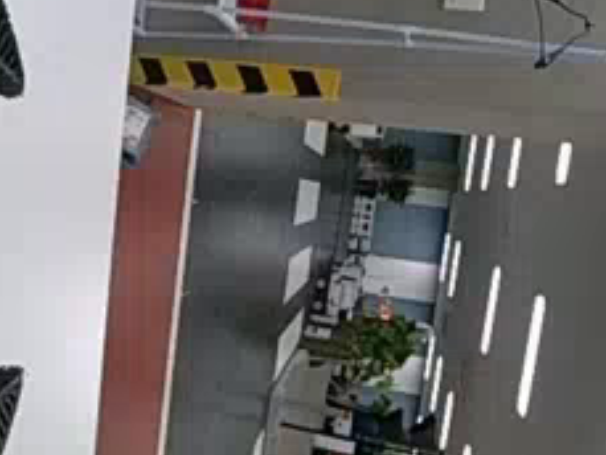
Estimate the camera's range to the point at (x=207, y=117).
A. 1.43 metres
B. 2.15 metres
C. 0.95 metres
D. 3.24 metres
D. 3.24 metres
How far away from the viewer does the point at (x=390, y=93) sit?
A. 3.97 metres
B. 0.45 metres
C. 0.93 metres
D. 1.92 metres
D. 1.92 metres
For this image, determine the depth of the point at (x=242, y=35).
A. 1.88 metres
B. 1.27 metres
A. 1.88 metres
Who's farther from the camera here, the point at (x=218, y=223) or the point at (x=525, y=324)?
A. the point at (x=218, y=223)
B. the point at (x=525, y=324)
B. the point at (x=525, y=324)
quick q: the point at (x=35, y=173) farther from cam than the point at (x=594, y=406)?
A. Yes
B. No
B. No
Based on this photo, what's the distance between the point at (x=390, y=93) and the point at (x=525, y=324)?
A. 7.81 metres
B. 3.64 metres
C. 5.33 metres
C. 5.33 metres
